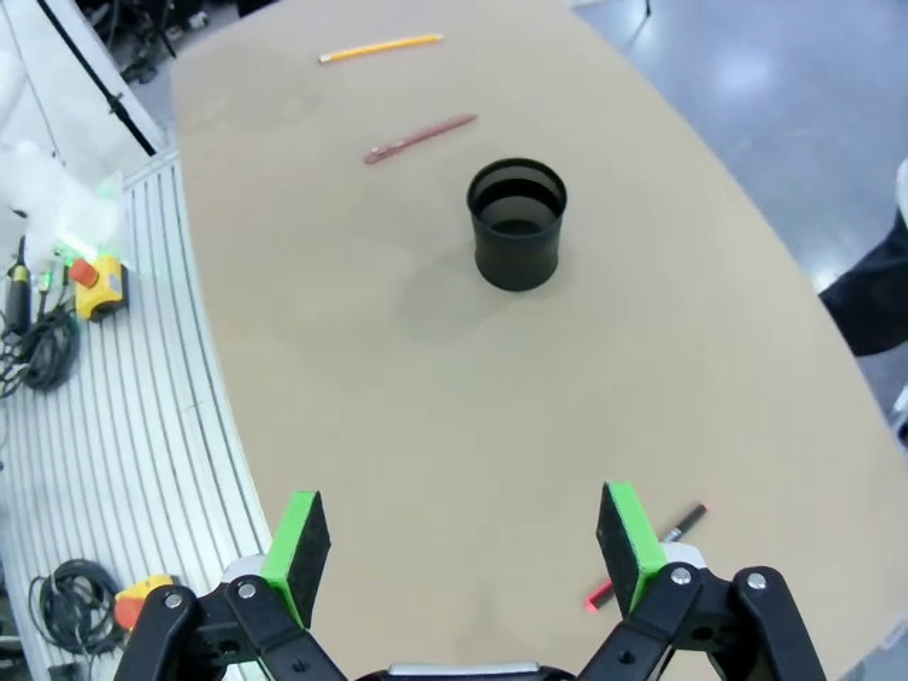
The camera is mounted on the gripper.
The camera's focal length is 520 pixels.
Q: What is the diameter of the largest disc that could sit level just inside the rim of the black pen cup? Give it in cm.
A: 8 cm
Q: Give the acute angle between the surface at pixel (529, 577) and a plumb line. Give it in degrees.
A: 90°
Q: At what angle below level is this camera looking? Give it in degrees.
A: 69°
